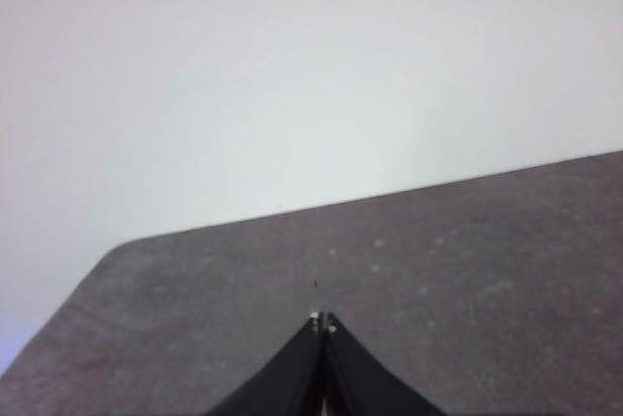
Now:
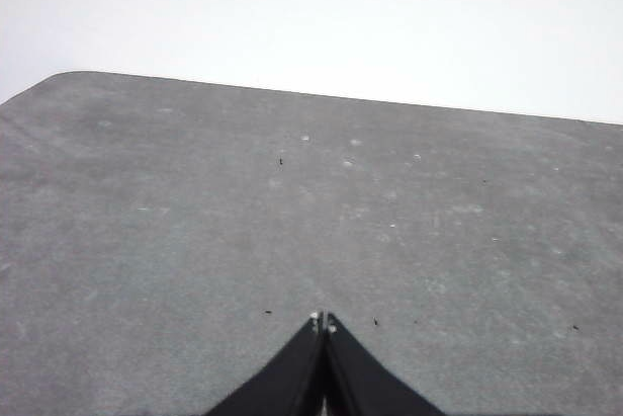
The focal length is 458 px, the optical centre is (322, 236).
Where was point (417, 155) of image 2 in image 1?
[438, 240]
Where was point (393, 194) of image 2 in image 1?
[425, 290]
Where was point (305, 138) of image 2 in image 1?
[333, 252]
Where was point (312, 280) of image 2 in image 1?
hidden
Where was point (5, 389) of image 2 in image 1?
out of view
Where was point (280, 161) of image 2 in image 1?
[315, 283]
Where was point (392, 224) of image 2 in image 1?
[430, 322]
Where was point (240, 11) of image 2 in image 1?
[251, 156]
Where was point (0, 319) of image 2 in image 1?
out of view
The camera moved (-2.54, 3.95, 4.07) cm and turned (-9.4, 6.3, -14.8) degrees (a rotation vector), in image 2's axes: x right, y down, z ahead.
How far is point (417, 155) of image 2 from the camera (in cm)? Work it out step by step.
In image 1: (438, 240)
Lens distortion: small
Corrected for the turn = (438, 240) rotated by (9.4, -6.3, 14.8) degrees = (392, 189)
Shift in y = 189 − 155 = 34 px
Pixels from centre = 189 − 236 = -47 px
Depth = (focal length × move down − pixels from centre × move ahead) ÷ shift = (458 × 3.95 − (-47) × 4.07) ÷ 34 = (1809.1 − (-191.29)) ÷ 34 = 2000.39 ÷ 34 = 58.8 cm
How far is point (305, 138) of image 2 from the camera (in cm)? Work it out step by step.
In image 1: (333, 252)
Lens distortion: small
Corrected for the turn = (333, 252) rotated by (9.4, -6.3, 14.8) degrees = (288, 173)
Shift in y = 173 − 138 = 35 px
Pixels from centre = 173 − 236 = -63 px
Depth = (focal length × move down − pixels from centre × move ahead) ÷ shift = (458 × 3.95 − (-63) × 4.07) ÷ 35 = (1809.1 − (-256.41)) ÷ 35 = 2065.51 ÷ 35 = 59.0 cm
